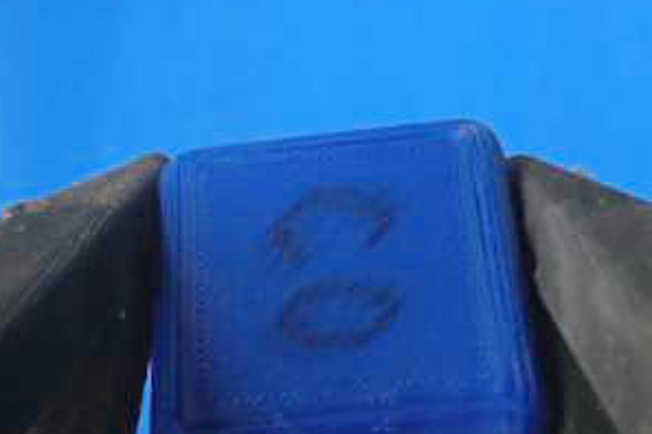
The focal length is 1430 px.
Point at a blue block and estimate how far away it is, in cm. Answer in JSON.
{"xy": [350, 406], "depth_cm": 13.0}
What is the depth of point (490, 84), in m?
0.461
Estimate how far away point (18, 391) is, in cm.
9.6
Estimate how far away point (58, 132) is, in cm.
44.2
